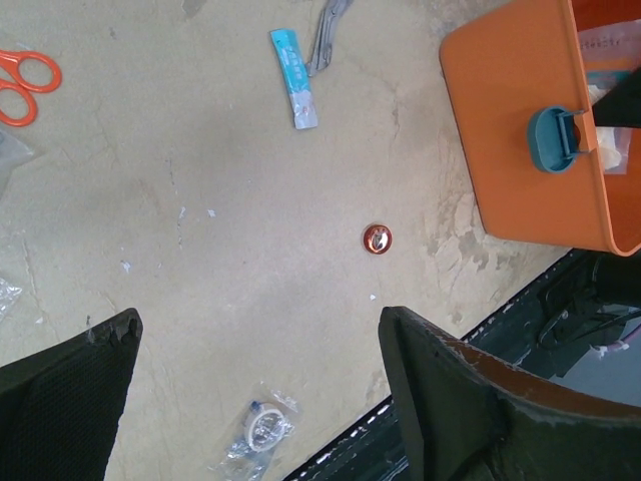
distance camera to the spot at pixel (392, 172) - 15.5 inches
distance camera to the spot at pixel (351, 45) - 14.3 inches
distance camera to the blue sachet @ (292, 79) - 13.1 inches
distance camera to the copper tin @ (377, 239) - 15.1 inches
distance camera to the spot at pixel (623, 231) - 15.0 inches
distance camera to the spot at pixel (291, 420) - 14.3 inches
which farther the spot at pixel (600, 381) or the spot at pixel (268, 338) - the spot at pixel (600, 381)
